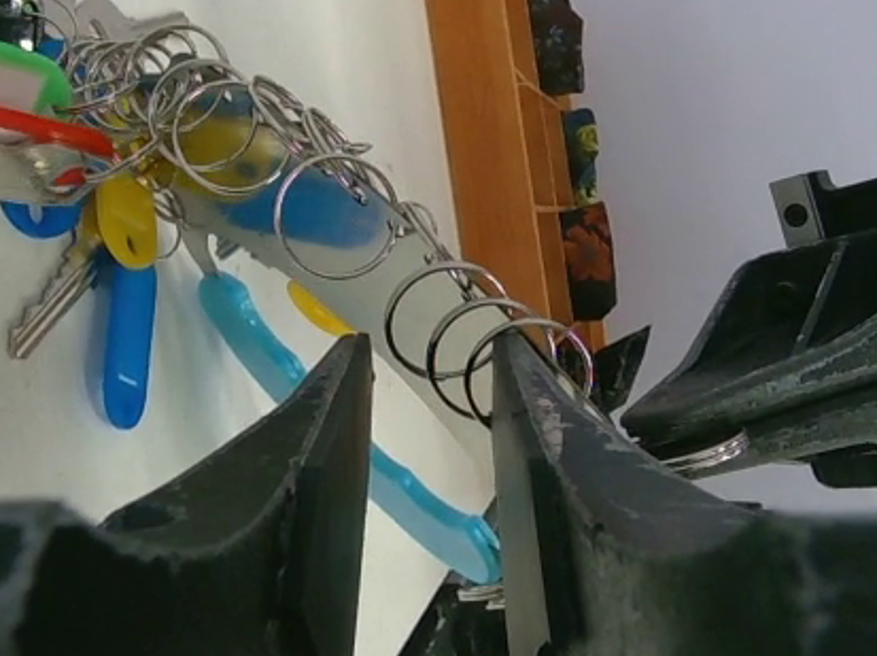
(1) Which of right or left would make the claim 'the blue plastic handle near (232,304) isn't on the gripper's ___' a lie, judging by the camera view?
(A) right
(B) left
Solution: (B) left
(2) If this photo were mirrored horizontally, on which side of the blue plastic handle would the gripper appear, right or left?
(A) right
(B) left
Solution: (B) left
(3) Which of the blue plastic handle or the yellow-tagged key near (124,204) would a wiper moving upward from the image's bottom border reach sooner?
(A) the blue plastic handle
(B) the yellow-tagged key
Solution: (A) the blue plastic handle
